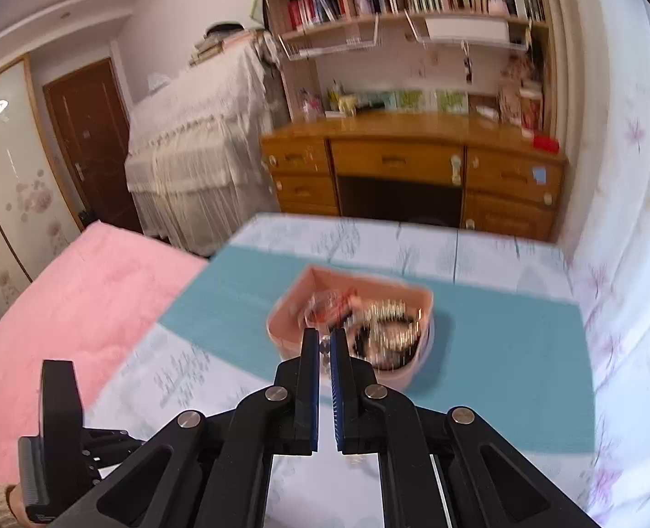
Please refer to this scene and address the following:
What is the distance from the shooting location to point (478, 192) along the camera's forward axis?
0.81 metres

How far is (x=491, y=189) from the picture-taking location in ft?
2.57

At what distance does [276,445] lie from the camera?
0.06 m

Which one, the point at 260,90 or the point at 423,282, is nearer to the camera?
the point at 423,282

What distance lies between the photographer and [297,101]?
1231 millimetres

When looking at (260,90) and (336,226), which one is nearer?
(336,226)

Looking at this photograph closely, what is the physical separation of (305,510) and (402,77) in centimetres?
155.8

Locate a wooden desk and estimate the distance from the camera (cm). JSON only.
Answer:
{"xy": [409, 161], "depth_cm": 88.6}

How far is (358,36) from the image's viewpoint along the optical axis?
1054 millimetres

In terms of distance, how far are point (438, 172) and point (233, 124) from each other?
0.95 m

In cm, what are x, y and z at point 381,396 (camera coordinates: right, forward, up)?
(1.6, 7.3, -3.8)

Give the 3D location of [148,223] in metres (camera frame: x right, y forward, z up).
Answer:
(-1.502, 2.031, 0.355)

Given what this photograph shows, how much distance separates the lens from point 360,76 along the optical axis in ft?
4.03

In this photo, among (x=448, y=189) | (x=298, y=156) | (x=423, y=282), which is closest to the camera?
(x=423, y=282)

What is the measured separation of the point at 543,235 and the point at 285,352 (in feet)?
3.09

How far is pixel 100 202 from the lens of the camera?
7.511 feet

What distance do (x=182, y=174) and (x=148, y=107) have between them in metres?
0.82

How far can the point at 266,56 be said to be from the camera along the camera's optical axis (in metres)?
1.05
